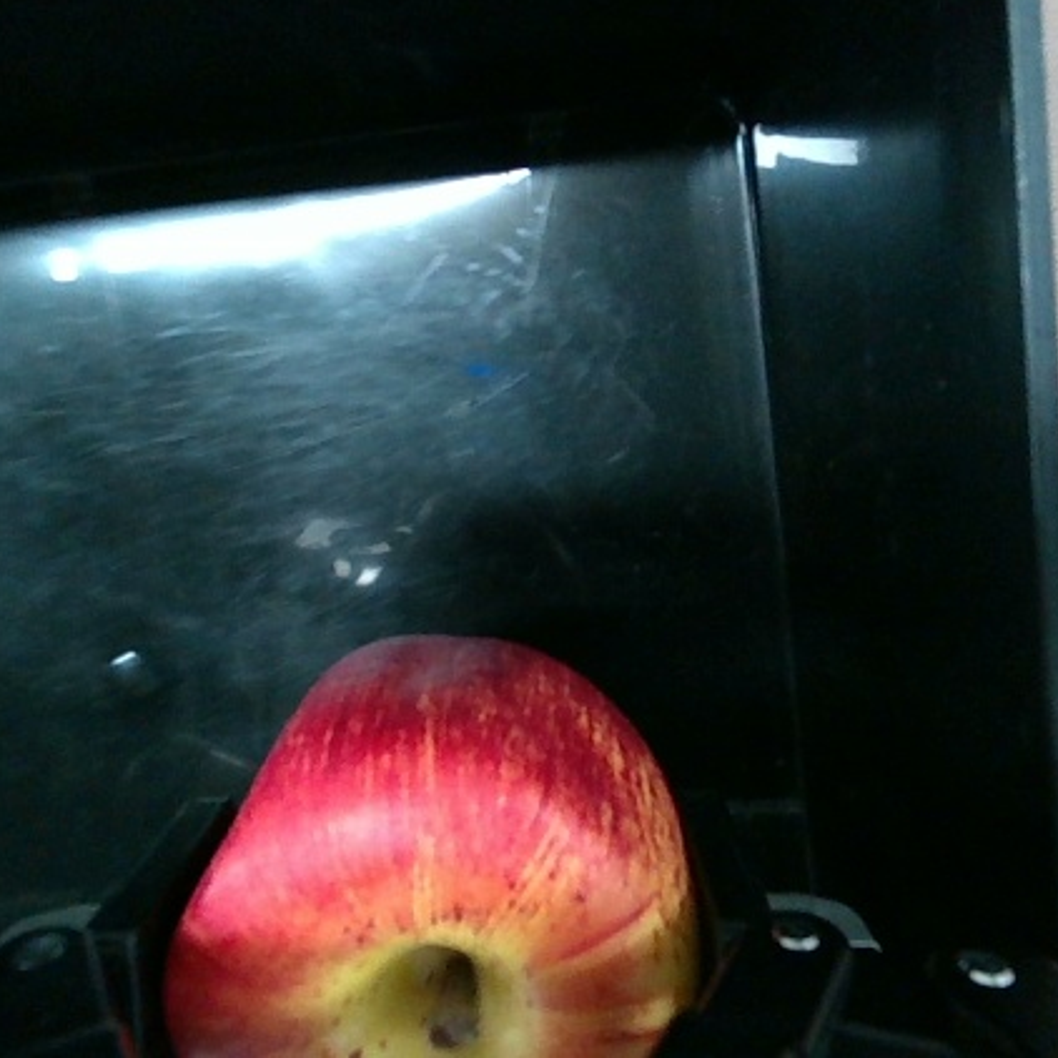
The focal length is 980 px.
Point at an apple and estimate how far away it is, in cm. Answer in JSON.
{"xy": [445, 871], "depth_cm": 11.4}
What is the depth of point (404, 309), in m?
0.209
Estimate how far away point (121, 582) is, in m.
0.216
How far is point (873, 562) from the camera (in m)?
0.171
